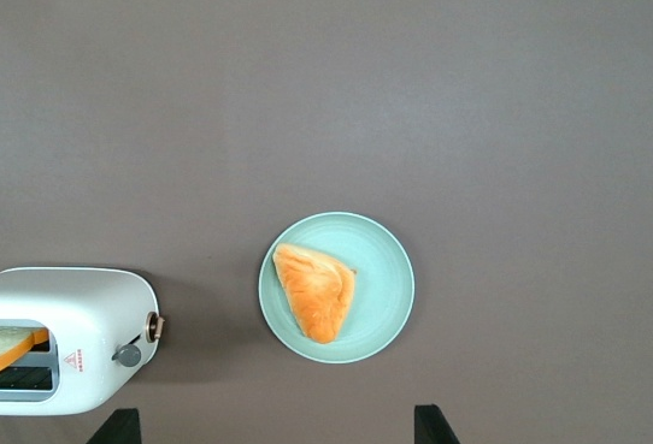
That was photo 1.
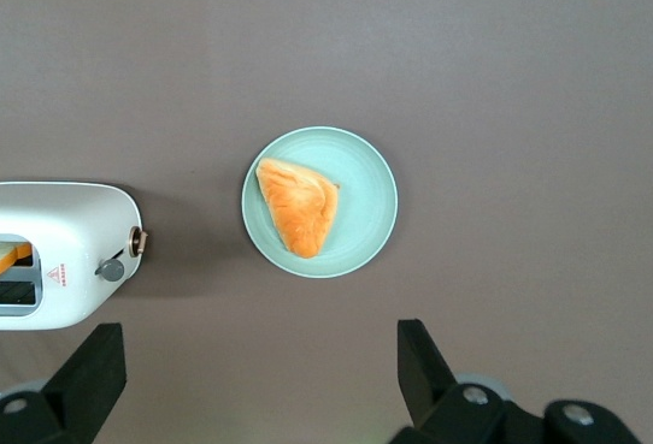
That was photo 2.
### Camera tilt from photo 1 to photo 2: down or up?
Down.

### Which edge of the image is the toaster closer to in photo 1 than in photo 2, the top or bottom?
Bottom.

